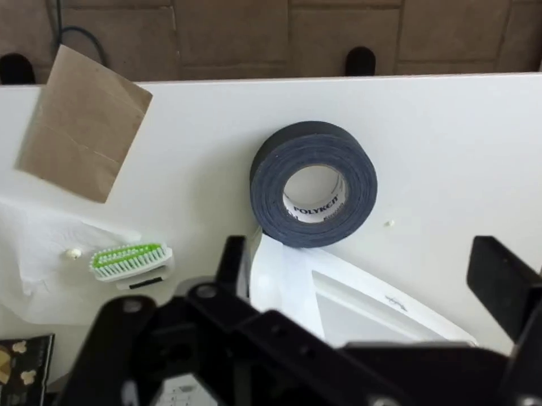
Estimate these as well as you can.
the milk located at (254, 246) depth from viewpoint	milk not visible
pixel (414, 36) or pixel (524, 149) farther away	pixel (414, 36)
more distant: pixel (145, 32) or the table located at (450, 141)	pixel (145, 32)
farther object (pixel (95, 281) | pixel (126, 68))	pixel (126, 68)
